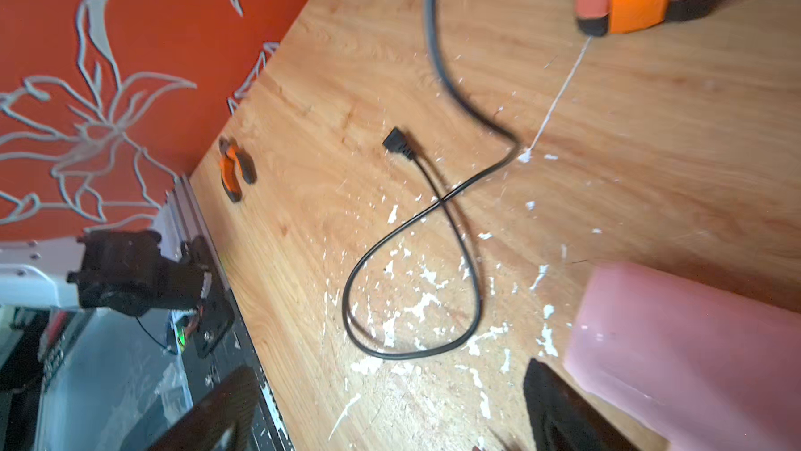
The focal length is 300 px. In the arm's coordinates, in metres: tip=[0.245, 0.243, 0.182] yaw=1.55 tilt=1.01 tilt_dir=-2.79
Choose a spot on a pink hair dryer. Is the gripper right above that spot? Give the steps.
Pink hair dryer: at (711, 364)
Going straight down, the gripper lands at: (505, 372)
Error right in the image: about 0.100 m
Error up in the image: about 0.005 m
Image right, in the arm's axes = (cos(yaw), sin(yaw)) = (cos(1.55), sin(1.55)) = (0.021, 1.000)
Image up, in the arm's axes = (-sin(yaw), cos(yaw)) = (-1.000, 0.021)
Move = error right * image right + error up * image up = 0.100 * (0.021, 1.000) + 0.005 * (-1.000, 0.021) = (-0.003, 0.100) m
New position = tip + move = (0.245, 0.243) + (-0.003, 0.100) = (0.242, 0.343) m
Length of the move = sqrt((-0.003)^2 + 0.100^2) = 0.100 m
Lined up (within 0.02 m)? 0.100 >= 0.02, so no
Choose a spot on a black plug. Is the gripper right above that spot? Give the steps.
Black plug: at (396, 144)
Going straight down, the gripper lands at: (505, 372)
Error right in the image: about -0.087 m
Error up in the image: about 0.219 m
Image right, in the arm's axes = (cos(yaw), sin(yaw)) = (cos(1.55), sin(1.55)) = (0.021, 1.000)
Image up, in the arm's axes = (-sin(yaw), cos(yaw)) = (-1.000, 0.021)
Move = error right * image right + error up * image up = -0.087 * (0.021, 1.000) + 0.219 * (-1.000, 0.021) = (-0.221, -0.082) m
New position = tip + move = (0.245, 0.243) + (-0.221, -0.082) = (0.024, 0.161) m
Length of the move = sqrt((-0.221)^2 + (-0.082)^2) = 0.236 m
Lined up (within 0.02 m)? 0.236 >= 0.02, so no
